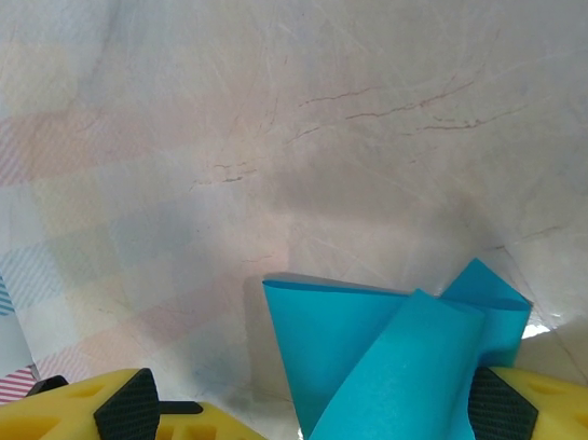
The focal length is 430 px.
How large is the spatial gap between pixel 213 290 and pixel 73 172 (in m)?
0.12

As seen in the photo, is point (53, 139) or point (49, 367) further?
point (49, 367)

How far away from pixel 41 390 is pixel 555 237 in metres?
0.18

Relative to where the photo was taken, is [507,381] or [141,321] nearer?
[507,381]

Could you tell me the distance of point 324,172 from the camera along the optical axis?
105mm

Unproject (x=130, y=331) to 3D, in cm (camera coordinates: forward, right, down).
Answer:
(24.8, -9.6, 6.5)

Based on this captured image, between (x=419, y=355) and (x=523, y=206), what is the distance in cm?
3.7

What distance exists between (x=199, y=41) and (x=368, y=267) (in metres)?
0.08

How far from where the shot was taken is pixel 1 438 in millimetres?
70

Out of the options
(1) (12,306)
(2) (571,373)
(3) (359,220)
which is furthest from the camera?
(1) (12,306)

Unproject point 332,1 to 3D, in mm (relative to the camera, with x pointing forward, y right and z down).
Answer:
(89, 8, -46)

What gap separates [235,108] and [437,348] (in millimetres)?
82

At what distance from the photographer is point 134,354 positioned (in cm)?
25.7

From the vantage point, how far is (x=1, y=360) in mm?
600

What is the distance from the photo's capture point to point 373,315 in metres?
0.10

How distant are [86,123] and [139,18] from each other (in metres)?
0.08

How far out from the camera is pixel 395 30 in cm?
8.1

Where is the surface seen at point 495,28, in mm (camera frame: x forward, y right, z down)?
(68, 33, -31)

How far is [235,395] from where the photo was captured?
177 millimetres

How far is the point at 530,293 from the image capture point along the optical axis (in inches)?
3.04

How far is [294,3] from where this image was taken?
9.6 centimetres

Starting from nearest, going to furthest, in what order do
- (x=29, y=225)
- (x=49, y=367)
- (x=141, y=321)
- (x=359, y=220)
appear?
(x=359, y=220), (x=141, y=321), (x=29, y=225), (x=49, y=367)

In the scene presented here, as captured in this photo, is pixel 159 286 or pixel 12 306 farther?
pixel 12 306
